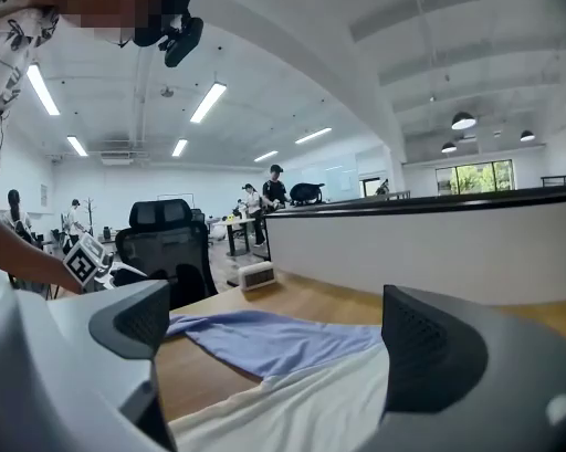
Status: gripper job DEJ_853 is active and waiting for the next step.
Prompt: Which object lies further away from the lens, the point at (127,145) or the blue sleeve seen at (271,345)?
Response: the point at (127,145)

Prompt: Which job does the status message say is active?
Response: The active job is DEJ_853.

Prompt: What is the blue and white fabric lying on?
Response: A wooden tabletop

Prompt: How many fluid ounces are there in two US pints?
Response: 32 US fluid ounces

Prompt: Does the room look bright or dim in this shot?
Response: The room looks bright, with ceiling lights switched on and daylight showing through a window.

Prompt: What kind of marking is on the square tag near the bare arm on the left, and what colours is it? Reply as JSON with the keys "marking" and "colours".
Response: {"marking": "blocky square marker pattern", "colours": ["black", "white"]}

